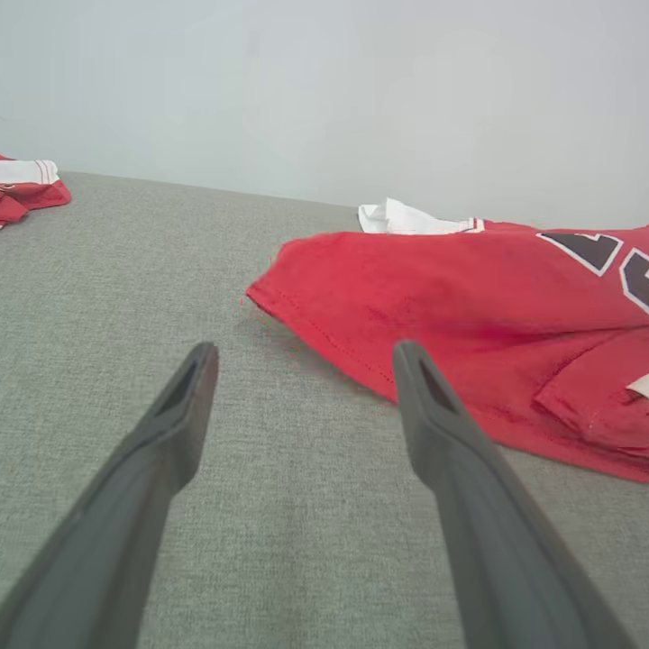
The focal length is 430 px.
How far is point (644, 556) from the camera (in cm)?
19.0
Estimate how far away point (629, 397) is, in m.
0.226
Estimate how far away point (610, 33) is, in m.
0.540
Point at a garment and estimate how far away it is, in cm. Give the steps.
Location: (546, 312)
Opposite edges: (560, 229), (576, 464)
Span in the image = √((576 − 560)² + (464 − 229)²) = 236 px
Actual span ≈ 13.1 cm
Depth = focal length × actual span / span in the image = 430 × 13.1 / 236 = 23.9 cm
